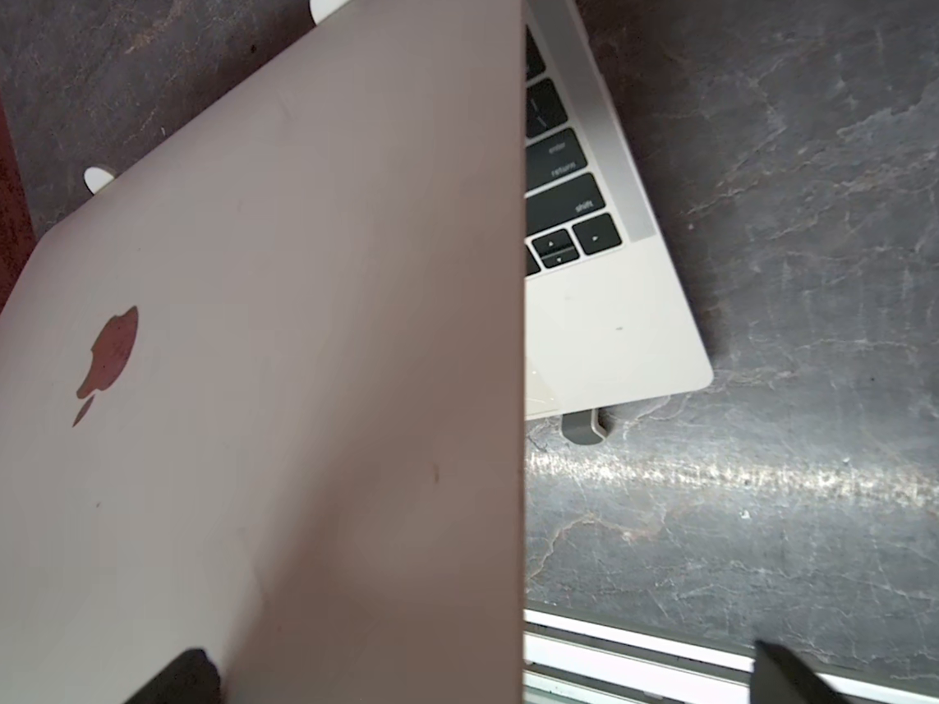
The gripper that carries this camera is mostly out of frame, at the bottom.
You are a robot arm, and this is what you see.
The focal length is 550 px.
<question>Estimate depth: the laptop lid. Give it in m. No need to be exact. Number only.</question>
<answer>0.12</answer>
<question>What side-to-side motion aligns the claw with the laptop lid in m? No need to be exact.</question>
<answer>left by 0.06</answer>
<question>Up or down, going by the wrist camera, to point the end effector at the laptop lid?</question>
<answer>up</answer>
